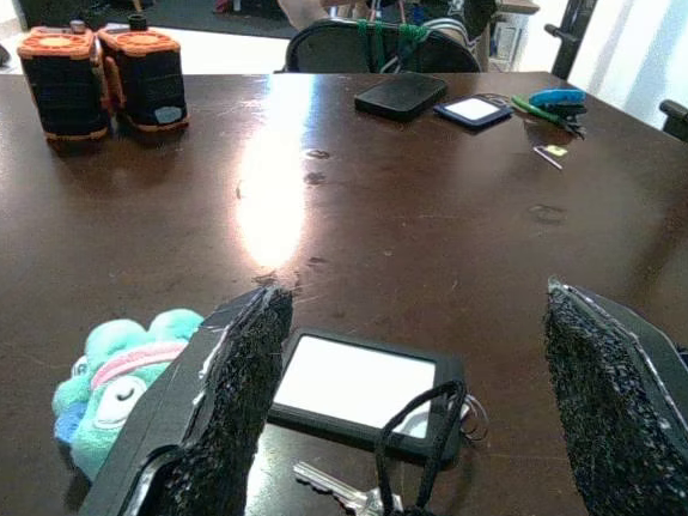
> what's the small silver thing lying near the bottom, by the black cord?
it looks like a metal key.
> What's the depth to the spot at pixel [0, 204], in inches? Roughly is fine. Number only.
15
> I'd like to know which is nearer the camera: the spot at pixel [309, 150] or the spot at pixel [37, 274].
spot at pixel [37, 274]
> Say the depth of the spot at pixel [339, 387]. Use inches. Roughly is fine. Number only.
11
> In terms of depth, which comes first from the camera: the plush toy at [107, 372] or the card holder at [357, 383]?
plush toy
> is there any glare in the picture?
yes, there's a bright reflection shining off the tabletop.
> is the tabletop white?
no, it's dark brown
